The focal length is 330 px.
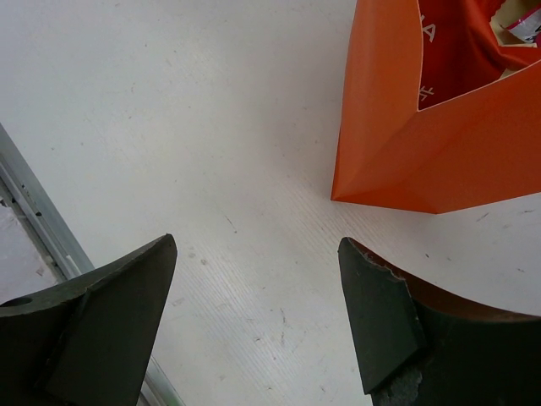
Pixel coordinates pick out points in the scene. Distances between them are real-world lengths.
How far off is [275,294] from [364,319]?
0.250 metres

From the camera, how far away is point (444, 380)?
6.4 centimetres

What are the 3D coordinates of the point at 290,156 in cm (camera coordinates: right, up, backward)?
(2.1, 5.6, -36.4)

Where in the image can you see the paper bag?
(397, 161)

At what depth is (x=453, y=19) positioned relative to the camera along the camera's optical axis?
5.55 inches

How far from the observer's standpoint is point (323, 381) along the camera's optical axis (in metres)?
0.340

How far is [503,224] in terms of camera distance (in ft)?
1.103

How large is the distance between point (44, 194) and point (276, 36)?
13.09 inches

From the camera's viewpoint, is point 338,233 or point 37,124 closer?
point 338,233

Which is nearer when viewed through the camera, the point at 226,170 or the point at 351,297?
the point at 351,297

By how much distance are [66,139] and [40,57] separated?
11.3cm

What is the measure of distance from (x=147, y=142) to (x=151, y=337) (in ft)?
1.001

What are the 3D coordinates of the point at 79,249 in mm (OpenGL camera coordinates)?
(-223, -48, -382)

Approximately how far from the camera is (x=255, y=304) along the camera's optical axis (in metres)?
0.354

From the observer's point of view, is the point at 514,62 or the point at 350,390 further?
the point at 350,390

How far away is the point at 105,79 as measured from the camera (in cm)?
39.5

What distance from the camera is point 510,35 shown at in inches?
5.40

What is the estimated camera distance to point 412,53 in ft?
0.329
